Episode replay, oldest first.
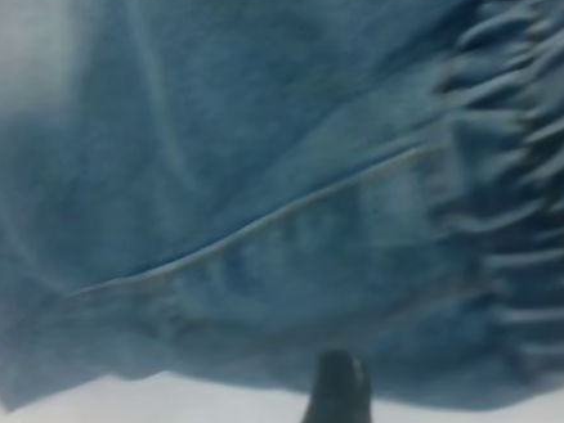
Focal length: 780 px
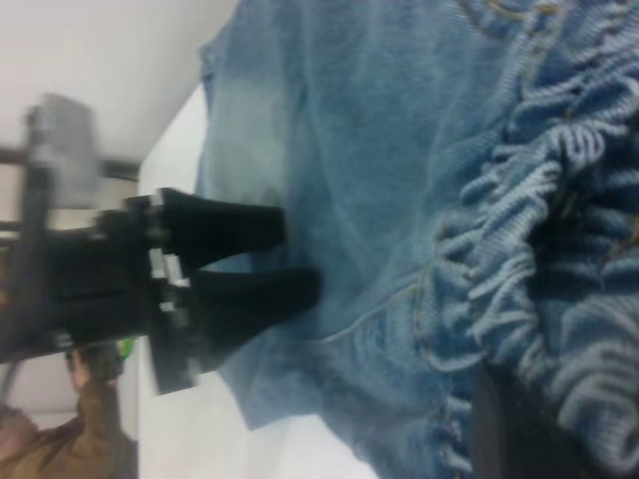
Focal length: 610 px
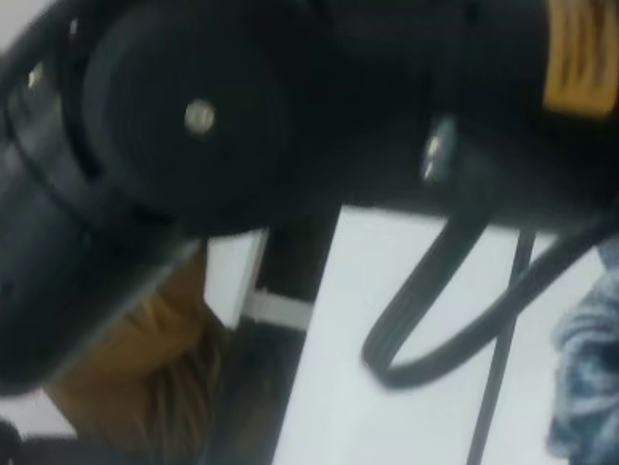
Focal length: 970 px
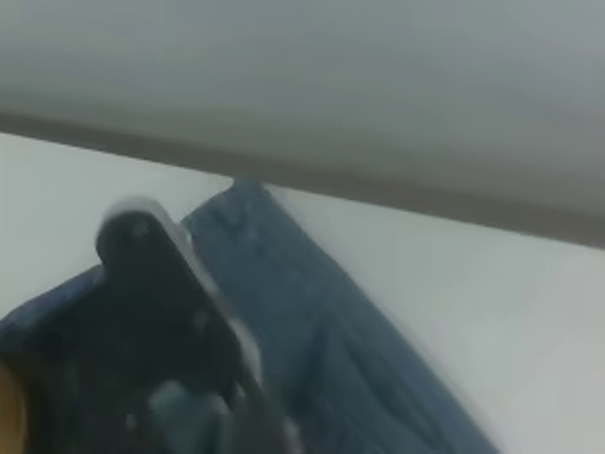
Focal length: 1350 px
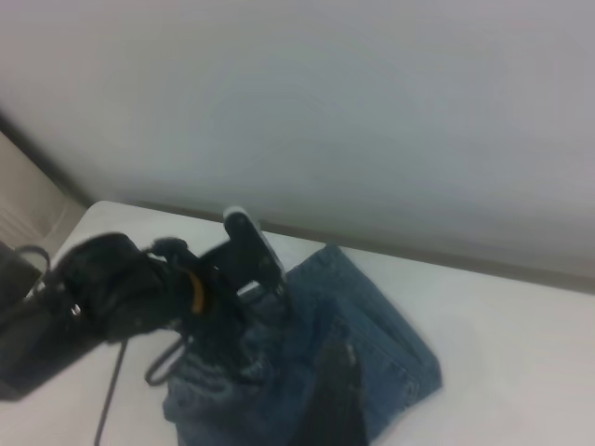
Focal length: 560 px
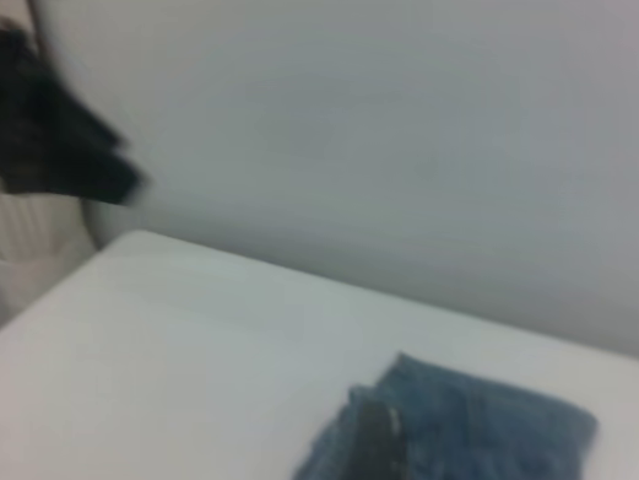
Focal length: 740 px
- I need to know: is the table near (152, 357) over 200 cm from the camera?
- no
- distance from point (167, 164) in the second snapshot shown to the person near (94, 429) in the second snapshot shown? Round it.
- My estimate is 150 cm.
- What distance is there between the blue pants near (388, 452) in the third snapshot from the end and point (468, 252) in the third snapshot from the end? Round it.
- Around 12 cm.
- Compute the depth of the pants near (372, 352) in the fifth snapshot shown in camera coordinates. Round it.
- About 63 cm from the camera.
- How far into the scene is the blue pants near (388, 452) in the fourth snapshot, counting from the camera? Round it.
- 65 cm from the camera.
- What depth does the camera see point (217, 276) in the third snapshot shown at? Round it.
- Estimated at 200 cm.
